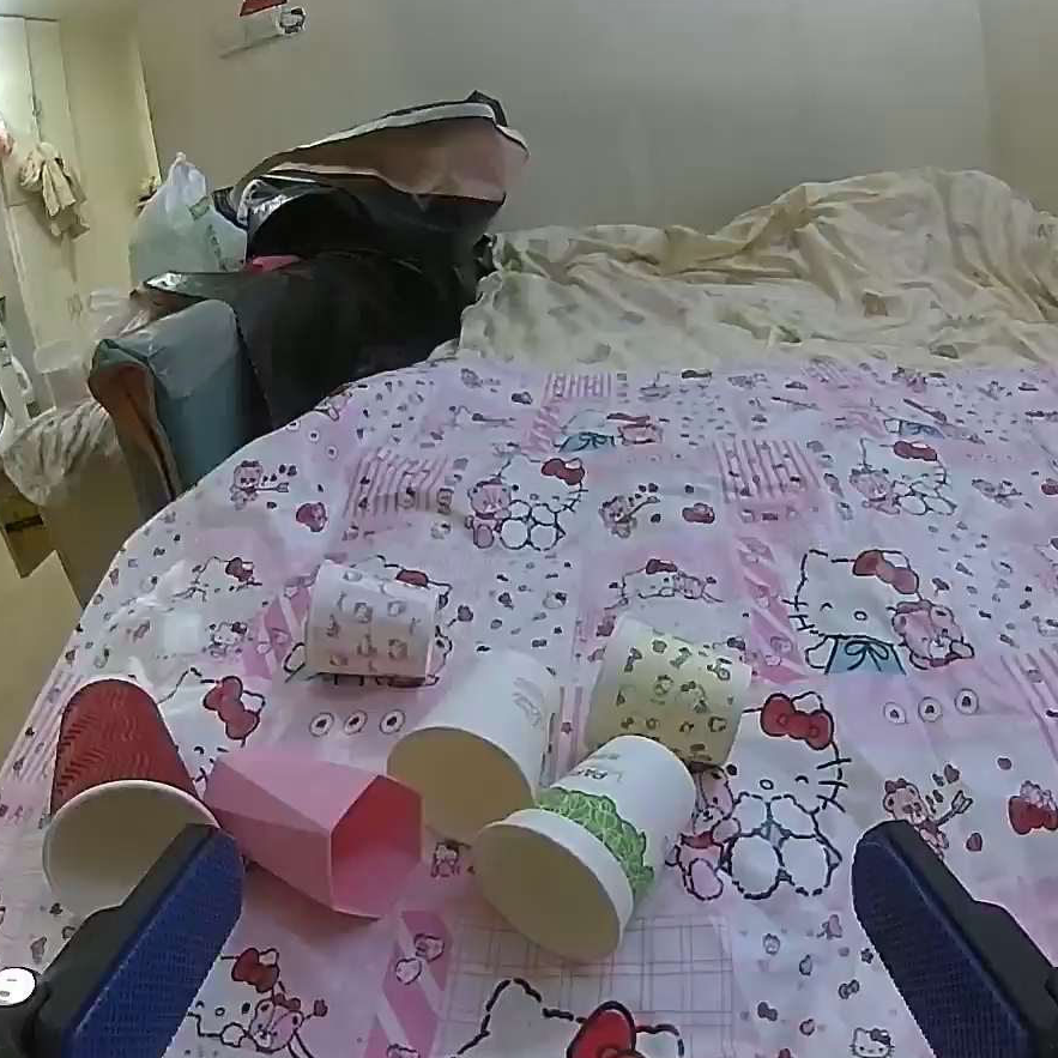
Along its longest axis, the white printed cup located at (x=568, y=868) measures 9.7 centimetres.
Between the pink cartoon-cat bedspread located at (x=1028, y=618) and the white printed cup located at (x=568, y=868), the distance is 34.9 centimetres.
